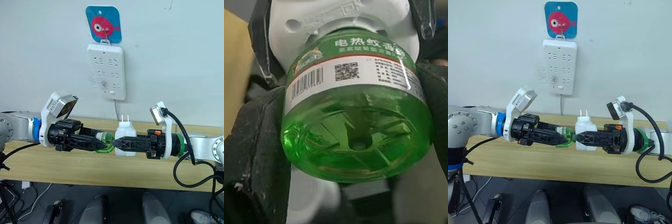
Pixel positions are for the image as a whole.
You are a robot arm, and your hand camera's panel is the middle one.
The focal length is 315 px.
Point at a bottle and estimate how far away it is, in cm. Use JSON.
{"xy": [355, 108], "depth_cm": 7.6}
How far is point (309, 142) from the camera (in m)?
0.083
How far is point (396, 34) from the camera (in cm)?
11.4
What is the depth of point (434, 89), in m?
0.082
